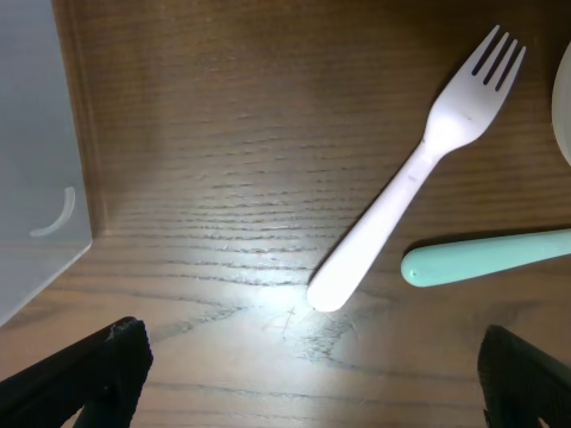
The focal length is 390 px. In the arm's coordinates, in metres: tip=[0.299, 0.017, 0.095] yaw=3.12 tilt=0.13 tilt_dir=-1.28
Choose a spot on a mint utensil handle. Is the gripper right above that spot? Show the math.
Mint utensil handle: pixel (437, 265)
Going straight down, the gripper lands at: (318, 217)
Gap right in the image ≈ 0.063 m
Gap up in the image ≈ -0.024 m
Image right, in the arm's axes = (cos(yaw), sin(yaw)) = (cos(3.12), sin(3.12)) = (-1.000, 0.022)
Image up, in the arm's axes = (-sin(yaw), cos(yaw)) = (-0.022, -1.000)
Move = gap right * image right + gap up * image up = 0.063 * (-1.000, 0.022) + (-0.024) * (-0.022, -1.000) = (-0.062, 0.025) m
Goal = tip + move = (0.299, 0.017) + (-0.062, 0.025) = (0.237, 0.042) m
Length of the move = sqrt((-0.062)^2 + 0.025^2) = 0.067 m
Lined up (within 0.02 m)? 0.067 >= 0.02, so no
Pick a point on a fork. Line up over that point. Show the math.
Fork: pixel (471, 99)
Going straight down, the gripper lands at: (318, 217)
Gap right in the image ≈ 0.066 m
Gap up in the image ≈ 0.059 m
Image right, in the arm's axes = (cos(yaw), sin(yaw)) = (cos(3.12), sin(3.12)) = (-1.000, 0.022)
Image up, in the arm's axes = (-sin(yaw), cos(yaw)) = (-0.022, -1.000)
Move = gap right * image right + gap up * image up = 0.066 * (-1.000, 0.022) + 0.059 * (-0.022, -1.000) = (-0.067, -0.058) m
Goal = tip + move = (0.299, 0.017) + (-0.067, -0.058) = (0.232, -0.041) m
Length of the move = sqrt((-0.067)^2 + (-0.058)^2) = 0.089 m
Lined up to begin with (within 0.02 m)? 0.089 >= 0.02, so no
